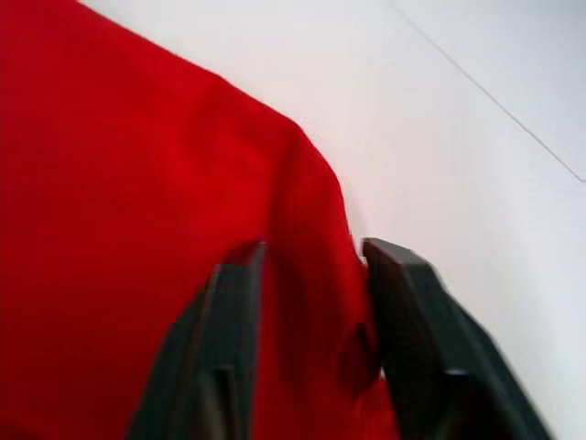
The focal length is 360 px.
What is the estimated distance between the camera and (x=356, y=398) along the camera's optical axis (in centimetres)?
8.0

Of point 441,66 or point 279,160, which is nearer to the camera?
point 279,160

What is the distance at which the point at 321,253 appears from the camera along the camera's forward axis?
9.4 centimetres

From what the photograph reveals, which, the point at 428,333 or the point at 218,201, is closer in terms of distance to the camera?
the point at 428,333

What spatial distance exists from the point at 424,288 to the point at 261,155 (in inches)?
2.81

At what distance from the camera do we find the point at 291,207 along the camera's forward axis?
0.363ft

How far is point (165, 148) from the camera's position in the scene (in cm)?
11.2

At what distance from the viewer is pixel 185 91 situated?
0.403ft

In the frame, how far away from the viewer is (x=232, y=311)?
0.065m

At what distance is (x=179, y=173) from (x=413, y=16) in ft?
0.507

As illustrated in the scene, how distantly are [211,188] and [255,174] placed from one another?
15 millimetres

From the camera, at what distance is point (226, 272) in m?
0.073

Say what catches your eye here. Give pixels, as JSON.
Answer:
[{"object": "t-shirt", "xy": [311, 276]}]

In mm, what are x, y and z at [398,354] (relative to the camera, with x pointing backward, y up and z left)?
(-71, -27, -21)

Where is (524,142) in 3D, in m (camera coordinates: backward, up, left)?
(-0.173, 0.037, -0.113)

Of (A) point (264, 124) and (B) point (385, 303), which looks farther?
(A) point (264, 124)

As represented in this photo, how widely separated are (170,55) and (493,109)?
0.152 metres

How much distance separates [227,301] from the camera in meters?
0.067
